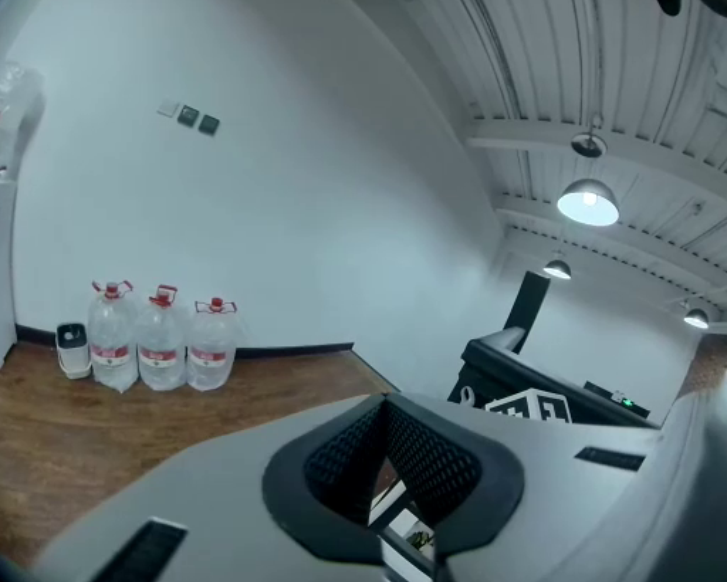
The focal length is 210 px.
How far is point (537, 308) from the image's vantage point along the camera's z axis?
3.291 ft

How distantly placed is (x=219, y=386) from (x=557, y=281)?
5.817m

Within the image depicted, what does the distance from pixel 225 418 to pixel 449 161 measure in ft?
9.802

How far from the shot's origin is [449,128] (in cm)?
179.0

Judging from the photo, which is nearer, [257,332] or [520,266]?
[257,332]

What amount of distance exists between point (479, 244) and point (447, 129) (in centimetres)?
223.4

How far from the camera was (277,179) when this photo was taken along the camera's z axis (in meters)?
1.168

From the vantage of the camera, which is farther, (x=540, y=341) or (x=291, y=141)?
(x=540, y=341)

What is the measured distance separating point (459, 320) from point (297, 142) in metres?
4.114

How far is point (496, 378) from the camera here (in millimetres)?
301

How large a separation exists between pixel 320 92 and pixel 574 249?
5.498 m

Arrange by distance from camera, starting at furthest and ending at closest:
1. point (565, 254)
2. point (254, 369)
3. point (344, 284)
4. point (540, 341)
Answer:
point (540, 341) > point (565, 254) > point (344, 284) > point (254, 369)

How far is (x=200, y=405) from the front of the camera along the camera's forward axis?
0.940 m

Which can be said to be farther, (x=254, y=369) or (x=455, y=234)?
(x=455, y=234)

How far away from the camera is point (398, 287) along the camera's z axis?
7.692ft

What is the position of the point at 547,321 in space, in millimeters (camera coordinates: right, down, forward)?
(4085, 724, 3778)

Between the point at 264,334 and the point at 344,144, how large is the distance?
4.850ft

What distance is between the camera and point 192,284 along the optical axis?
108.1 centimetres

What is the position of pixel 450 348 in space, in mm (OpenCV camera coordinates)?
(1893, 1281, 4370)

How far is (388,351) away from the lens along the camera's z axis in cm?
272.8

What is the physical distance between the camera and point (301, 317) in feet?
5.531

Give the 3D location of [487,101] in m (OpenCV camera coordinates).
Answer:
(1.241, -1.984, 1.537)

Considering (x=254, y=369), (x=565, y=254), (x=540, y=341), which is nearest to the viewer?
(x=254, y=369)
